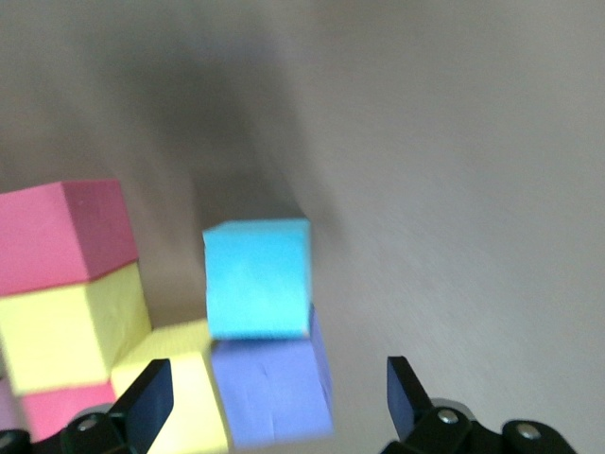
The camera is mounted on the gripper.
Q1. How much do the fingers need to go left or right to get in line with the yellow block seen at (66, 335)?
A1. It comes to 0.125 m left.

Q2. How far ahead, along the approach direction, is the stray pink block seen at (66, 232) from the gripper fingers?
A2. 0.048 m in the pointing direction.

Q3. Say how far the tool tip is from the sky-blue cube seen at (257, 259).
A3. It's 0.055 m.

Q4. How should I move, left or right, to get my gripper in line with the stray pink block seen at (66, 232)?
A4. Left, judging by the image.

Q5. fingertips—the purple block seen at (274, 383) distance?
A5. Estimated at 0.061 m.

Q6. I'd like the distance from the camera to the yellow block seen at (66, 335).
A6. Maybe 0.207 m.

